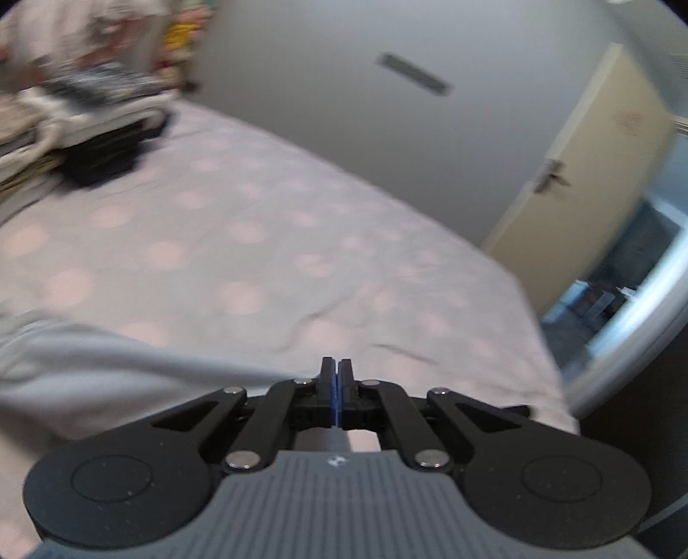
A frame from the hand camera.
Where along the depth axis is the point at <352, 239>, counting from the camera? Measure in cm. Leave out the unit. Answer: 77.5
What is the direct line distance between the door @ <581, 180> and the garment @ <86, 361>? Measure in cm. Leave out the unit. Answer: 223.0
Guess how far the garment @ <86, 361> is from the lens. Measure in cm. Leave out the unit. Answer: 28.3
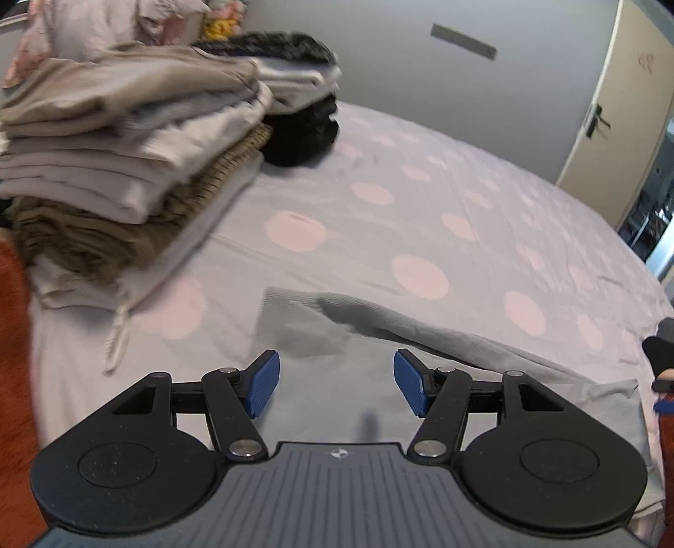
Where along the depth axis is the bedsheet @ <421, 202>, counting from the camera? Measure in cm. Leave out the unit. Answer: 50.5
What is the direct line distance between the point at <225, 363> and the grey garment @ <442, 358>? Measure in cm. Leave out the unit. Answer: 17.0
Guess how far the grey garment @ <442, 358> is from the lens. Measure in cm. Leave out the unit. Answer: 24.1
